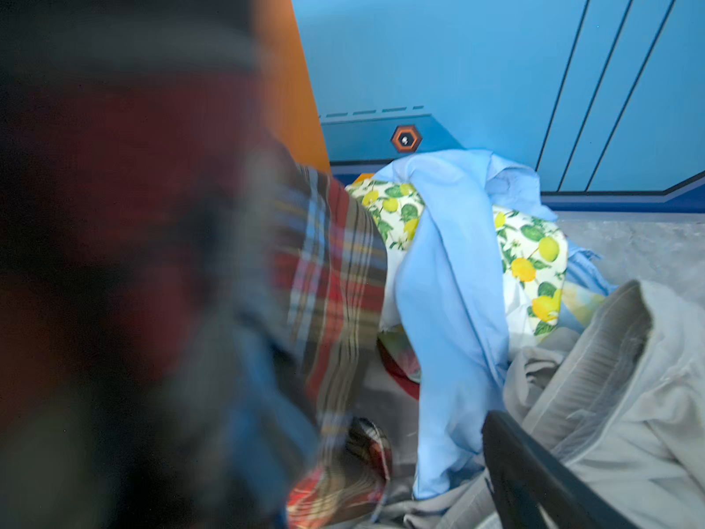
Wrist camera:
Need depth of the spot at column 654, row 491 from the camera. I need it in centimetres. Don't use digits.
nineteen centimetres
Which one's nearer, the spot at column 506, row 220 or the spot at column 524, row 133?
the spot at column 506, row 220
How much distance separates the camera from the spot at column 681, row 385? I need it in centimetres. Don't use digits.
twenty centimetres
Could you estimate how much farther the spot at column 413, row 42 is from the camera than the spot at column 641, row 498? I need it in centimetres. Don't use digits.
eighteen centimetres
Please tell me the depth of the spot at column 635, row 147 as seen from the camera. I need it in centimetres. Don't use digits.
forty-one centimetres
